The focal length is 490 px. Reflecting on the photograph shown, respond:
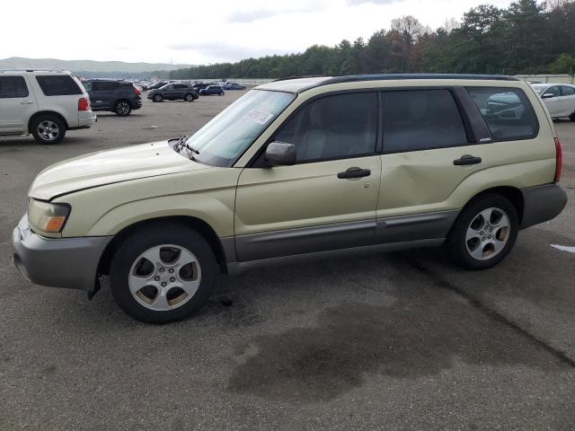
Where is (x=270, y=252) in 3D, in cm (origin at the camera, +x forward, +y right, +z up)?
(369, -13, -28)

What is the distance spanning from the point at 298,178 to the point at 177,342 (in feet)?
4.75

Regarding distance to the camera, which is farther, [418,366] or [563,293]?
[563,293]

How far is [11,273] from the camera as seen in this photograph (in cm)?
441

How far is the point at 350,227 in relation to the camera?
12.6ft

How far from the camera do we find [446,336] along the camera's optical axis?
3393mm

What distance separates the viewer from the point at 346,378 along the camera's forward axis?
9.55ft

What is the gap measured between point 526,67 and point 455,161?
72.6 meters

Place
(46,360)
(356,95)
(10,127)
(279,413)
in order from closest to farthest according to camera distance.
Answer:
(279,413), (46,360), (356,95), (10,127)

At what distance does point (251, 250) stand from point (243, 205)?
0.35 meters

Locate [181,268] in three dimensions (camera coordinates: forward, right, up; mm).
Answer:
(3518, -763, -380)

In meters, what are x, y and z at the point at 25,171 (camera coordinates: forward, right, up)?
(9.27, -4.99, 0.83)

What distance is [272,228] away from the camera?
11.9 feet

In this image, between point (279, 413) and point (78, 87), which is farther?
point (78, 87)

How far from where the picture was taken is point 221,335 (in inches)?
133

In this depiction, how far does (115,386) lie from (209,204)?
4.31 feet

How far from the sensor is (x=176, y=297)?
11.7ft

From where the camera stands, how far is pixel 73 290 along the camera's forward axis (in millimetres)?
4094

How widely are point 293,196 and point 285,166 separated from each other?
227mm

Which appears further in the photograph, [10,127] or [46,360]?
[10,127]

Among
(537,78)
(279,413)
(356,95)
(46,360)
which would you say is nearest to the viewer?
(279,413)

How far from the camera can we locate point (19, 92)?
11922mm

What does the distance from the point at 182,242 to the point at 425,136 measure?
218cm
